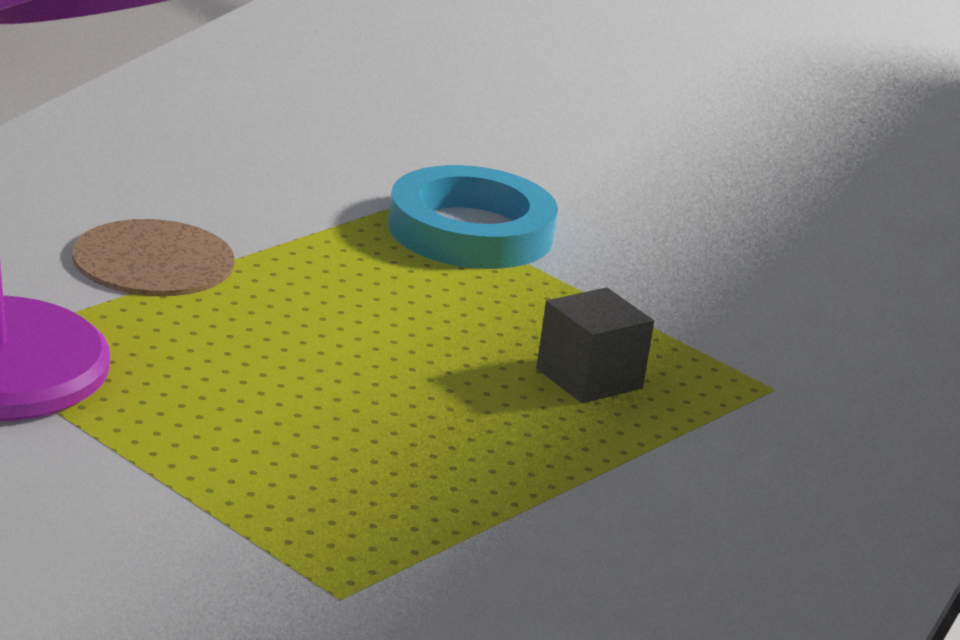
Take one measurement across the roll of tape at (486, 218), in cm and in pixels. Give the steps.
Real size ≈ 11.2 cm
Edges: (390, 206), (555, 227)
Size in the image = √((555 − 390)² + (227 − 206)²) = 166 px
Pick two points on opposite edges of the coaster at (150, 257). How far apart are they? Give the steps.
Real size ≈ 10.3 cm
Edges: (72, 257), (233, 257)
Size in the image = 233 − 72 = 161 px
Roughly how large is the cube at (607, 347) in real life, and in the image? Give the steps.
Real size ≈ 6.6 cm
Edges: (540, 337), (648, 353)
Size in the image = √((648 − 540)² + (353 − 337)²) = 109 px
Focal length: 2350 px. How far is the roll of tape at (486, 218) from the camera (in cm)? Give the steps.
Distance from the camera = focal length × real size / size in the image = 2350 × 11.2 / 166 = 158.6 cm
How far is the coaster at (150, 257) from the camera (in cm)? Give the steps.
Distance from the camera = focal length × real size / size in the image = 2350 × 10.3 / 161 = 150.3 cm
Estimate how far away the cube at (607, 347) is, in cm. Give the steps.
Distance from the camera = focal length × real size / size in the image = 2350 × 6.6 / 109 = 142.3 cm
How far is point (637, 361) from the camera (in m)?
1.427
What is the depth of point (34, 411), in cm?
131.8
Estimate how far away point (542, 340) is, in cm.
143.7
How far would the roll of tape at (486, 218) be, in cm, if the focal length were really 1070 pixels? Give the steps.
Distance from the camera = focal length × real size / size in the image = 1070 × 11.2 / 166 = 72.2 cm
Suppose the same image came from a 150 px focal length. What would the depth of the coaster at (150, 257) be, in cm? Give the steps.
Distance from the camera = focal length × real size / size in the image = 150 × 10.3 / 161 = 9.6 cm
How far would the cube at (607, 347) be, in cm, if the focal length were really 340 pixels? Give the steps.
Distance from the camera = focal length × real size / size in the image = 340 × 6.6 / 109 = 20.6 cm
